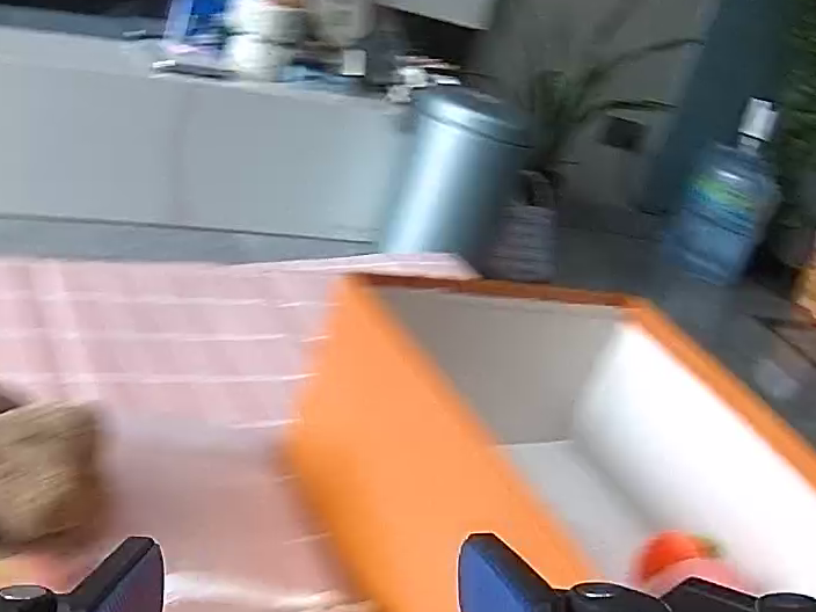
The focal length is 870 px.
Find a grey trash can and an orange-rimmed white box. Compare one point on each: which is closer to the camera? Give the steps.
Grey trash can: at (466, 152), depth: about 163.2 cm
Orange-rimmed white box: at (569, 424), depth: about 55.7 cm
Comparison: 55.7 < 163.2
Answer: orange-rimmed white box
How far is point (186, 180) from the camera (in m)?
1.670
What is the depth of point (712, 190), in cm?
240.7
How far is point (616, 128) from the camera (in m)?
2.356
